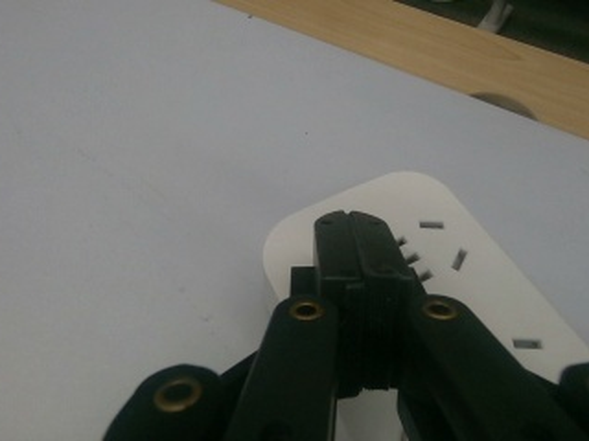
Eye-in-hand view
Say which is more distant from the camera: the white power strip @ (x=483, y=304) or pixel (x=420, y=175).
Answer:
I'd go with pixel (x=420, y=175).
In this image, is pixel (x=157, y=195) over 0.1 m away from the camera?
Answer:
yes
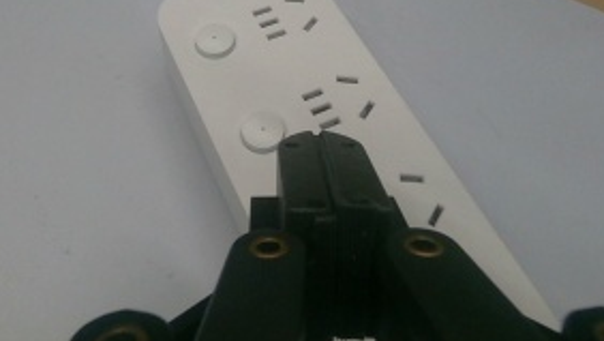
Say which is more distant from the camera: the round button @ (x=262, y=131) or pixel (x=339, y=329).
Answer:
I'd go with the round button @ (x=262, y=131).
In this image, is pixel (x=290, y=125) over 0.2 m away from the camera?
Answer:
no
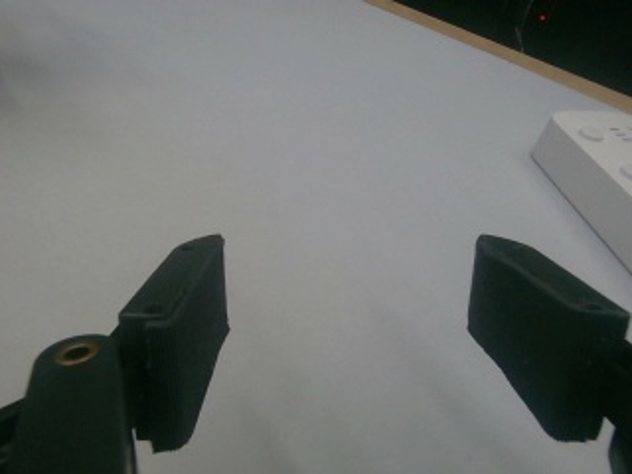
Say which is more distant from the camera: pixel (x=247, y=66) or pixel (x=52, y=267).
Answer:
I'd go with pixel (x=247, y=66).
In this image, is pixel (x=382, y=370) over 0.3 m away from the camera?
Answer:
no
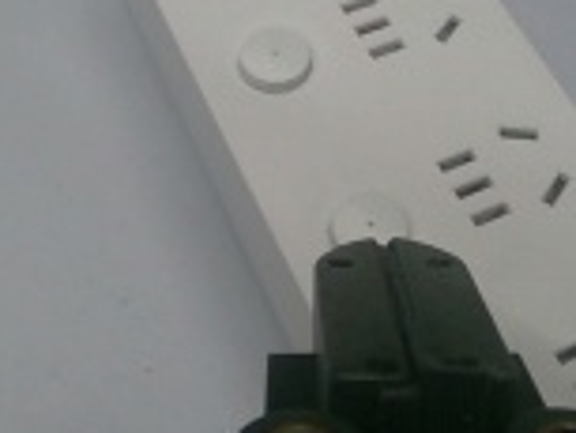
Say which is more distant from the camera: pixel (x=16, y=193) or the strip @ (x=400, y=111).
Answer:
I'd go with pixel (x=16, y=193).
In this image, is pixel (x=35, y=325) over 0.1 m away from the camera?
Answer:
yes
